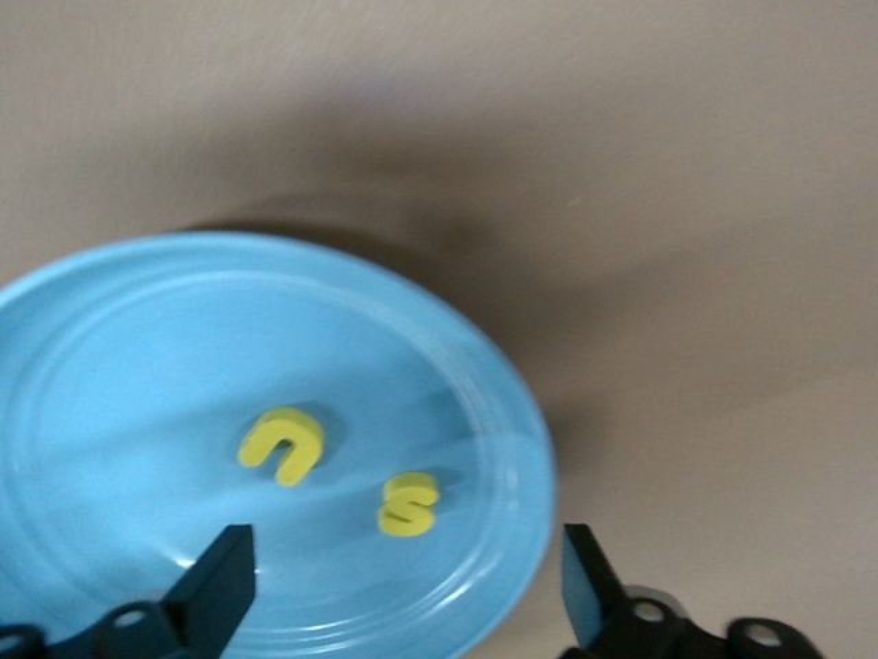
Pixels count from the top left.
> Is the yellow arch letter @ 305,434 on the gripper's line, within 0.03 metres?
no
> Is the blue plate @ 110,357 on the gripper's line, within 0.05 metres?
no
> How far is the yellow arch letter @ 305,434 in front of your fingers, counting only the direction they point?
0.016 metres
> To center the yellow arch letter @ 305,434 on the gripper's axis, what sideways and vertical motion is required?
left by 0.036 metres and up by 0.028 metres
